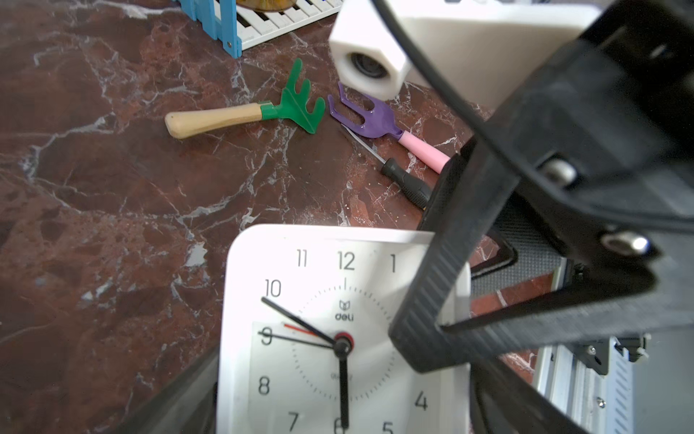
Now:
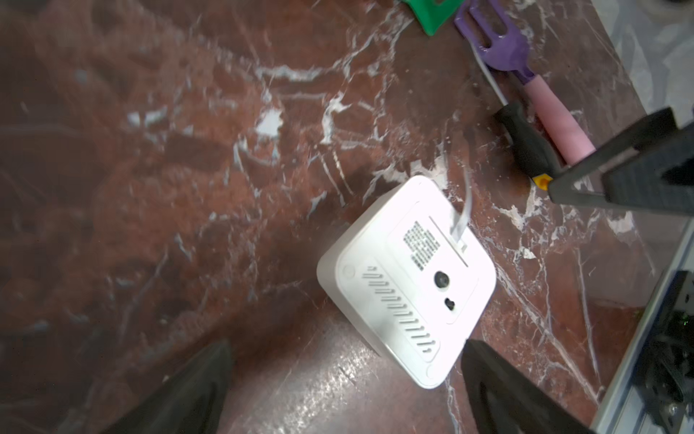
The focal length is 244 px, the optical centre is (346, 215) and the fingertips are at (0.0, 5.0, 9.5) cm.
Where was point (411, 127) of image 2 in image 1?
[314, 209]
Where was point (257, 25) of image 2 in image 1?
[172, 185]
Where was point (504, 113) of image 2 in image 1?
[386, 169]
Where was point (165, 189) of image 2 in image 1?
[122, 341]
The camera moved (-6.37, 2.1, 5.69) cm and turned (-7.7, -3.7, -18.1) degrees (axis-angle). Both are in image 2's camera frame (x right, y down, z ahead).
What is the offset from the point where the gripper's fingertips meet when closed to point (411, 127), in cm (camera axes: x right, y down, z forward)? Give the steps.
Match in image 1: (314, 209)
Lens distortion: small
With the camera's turn undone = (314, 209) rotated by (7.7, 3.7, 18.1) degrees = (338, 169)
Parallax in x = 338 − 411 = -73 px
Pixels from centre = 338 − 346 = -8 px
Depth = (focal length × move right − pixels from centre × move ahead) / parallax = (244 × (-6.37) − (-8) × 5.69) / (-73) = (-1554.28 − (-45.52)) / (-73) = -1508.76 / (-73) = 20.7 cm
Right of the camera ≈ 5.6 cm
Down from the camera ≈ -7.0 cm
From the fingertips = (right, down, depth) − fingertips = (5.6, -7.0, 20.7) − (0.0, 5.0, 9.5) = (5.6, -12.0, 11.2) cm
Between the fingers? no
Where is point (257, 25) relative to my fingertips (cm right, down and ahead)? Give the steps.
Match in image 1: (172, 185)
Lens distortion: small, but non-square pixels can throw off triangulation
Depth ≈ 16.8 cm
Right of the camera ≈ -6.1 cm
Down from the camera ≈ -12.3 cm
From the fingertips = (right, down, depth) − fingertips = (-6.1, -12.3, 16.8) − (0.0, 5.0, 9.5) = (-6.1, -17.3, 7.3) cm
Between the fingers? no
